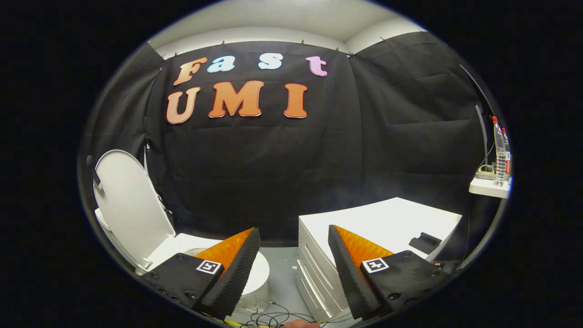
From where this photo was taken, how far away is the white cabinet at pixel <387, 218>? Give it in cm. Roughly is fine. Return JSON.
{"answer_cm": 42}
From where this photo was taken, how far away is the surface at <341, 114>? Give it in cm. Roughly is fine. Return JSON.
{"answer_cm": 106}
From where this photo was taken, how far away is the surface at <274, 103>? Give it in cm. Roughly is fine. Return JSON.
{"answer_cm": 95}
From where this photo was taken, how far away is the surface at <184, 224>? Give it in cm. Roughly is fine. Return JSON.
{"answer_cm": 104}
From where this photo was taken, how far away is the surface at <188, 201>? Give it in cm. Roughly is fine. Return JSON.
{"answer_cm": 97}
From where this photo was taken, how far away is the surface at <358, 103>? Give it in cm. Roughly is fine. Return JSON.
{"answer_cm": 109}
